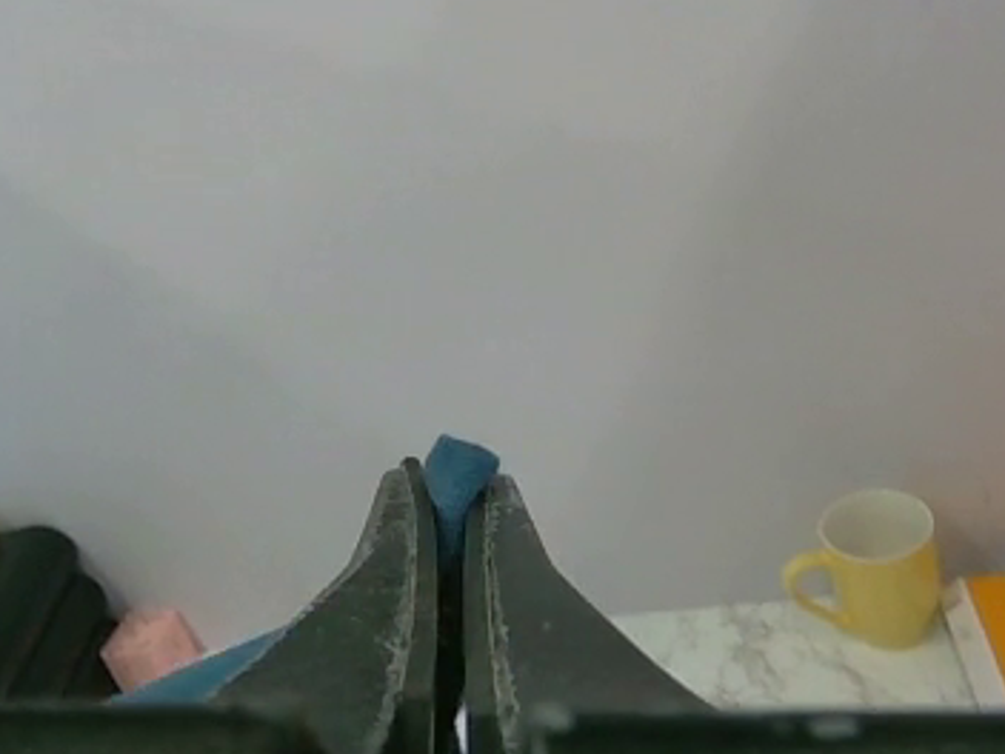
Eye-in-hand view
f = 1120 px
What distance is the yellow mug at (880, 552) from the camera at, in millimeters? Somewhere near 865 mm.
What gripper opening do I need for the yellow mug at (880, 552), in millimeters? My estimate is 96 mm.
